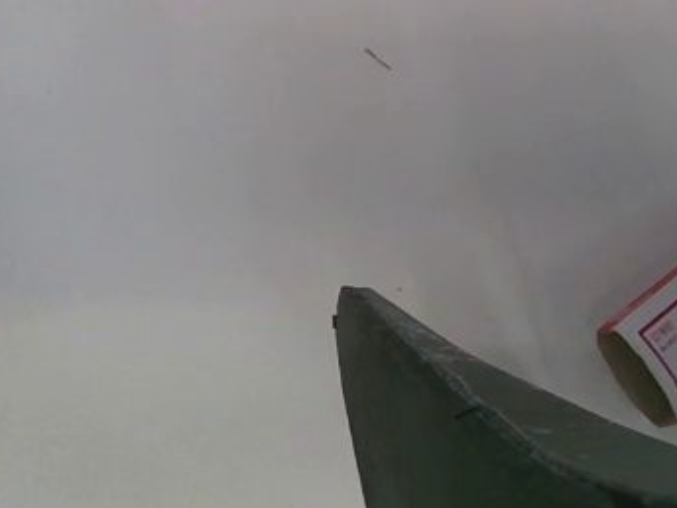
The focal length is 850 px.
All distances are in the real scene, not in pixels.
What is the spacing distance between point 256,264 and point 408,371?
0.183 metres

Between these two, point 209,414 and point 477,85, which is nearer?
point 209,414

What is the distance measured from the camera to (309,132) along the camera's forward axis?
312 millimetres

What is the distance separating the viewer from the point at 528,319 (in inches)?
12.67

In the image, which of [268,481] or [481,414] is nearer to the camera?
[481,414]

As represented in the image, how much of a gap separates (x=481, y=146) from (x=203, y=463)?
157mm

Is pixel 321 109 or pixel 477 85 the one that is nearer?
pixel 321 109

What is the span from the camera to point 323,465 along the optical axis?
0.928ft

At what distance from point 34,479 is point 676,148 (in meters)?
0.272

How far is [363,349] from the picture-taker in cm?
13.5

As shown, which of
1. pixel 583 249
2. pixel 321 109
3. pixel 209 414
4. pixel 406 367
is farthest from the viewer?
pixel 583 249

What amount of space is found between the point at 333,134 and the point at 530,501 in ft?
0.799

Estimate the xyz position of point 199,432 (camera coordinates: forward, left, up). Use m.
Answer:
(0.271, 0.045, -0.057)

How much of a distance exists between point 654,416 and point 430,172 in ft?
0.370

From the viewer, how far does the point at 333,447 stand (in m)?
0.285

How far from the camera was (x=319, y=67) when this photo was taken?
12.59 inches

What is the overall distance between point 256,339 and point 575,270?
12.3cm

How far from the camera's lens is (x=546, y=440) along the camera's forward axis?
0.089 m

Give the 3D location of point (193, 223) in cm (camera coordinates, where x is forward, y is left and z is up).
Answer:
(28.8, 5.0, 1.0)

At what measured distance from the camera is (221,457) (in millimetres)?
271

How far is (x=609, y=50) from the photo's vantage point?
36.6cm

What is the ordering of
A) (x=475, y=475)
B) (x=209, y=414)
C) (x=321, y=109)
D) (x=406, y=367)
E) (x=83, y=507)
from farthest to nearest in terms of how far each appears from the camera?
(x=321, y=109)
(x=209, y=414)
(x=83, y=507)
(x=406, y=367)
(x=475, y=475)

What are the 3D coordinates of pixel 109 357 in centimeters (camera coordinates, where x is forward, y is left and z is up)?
(26.7, 7.4, -3.3)
